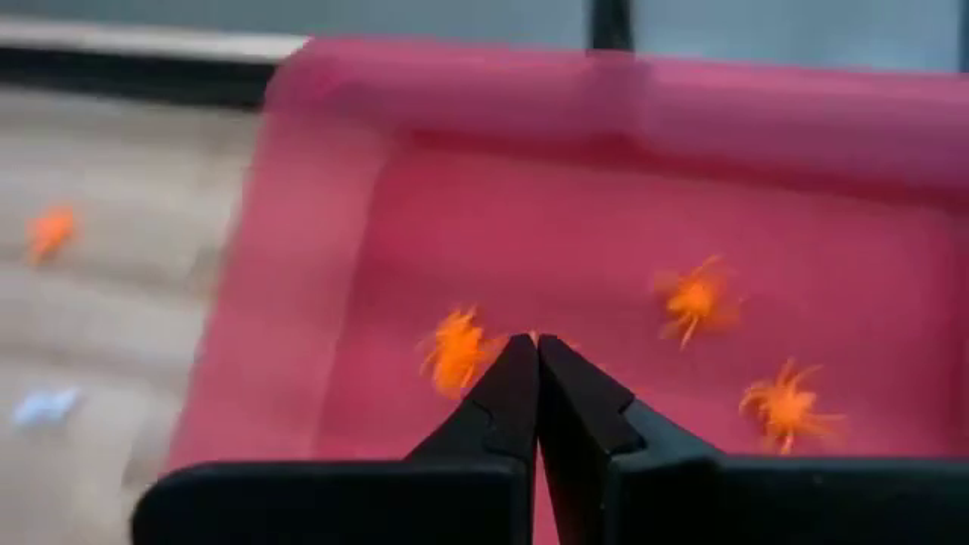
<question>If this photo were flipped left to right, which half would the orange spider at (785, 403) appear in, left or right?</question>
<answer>Left</answer>
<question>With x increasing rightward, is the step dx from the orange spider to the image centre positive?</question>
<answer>No</answer>
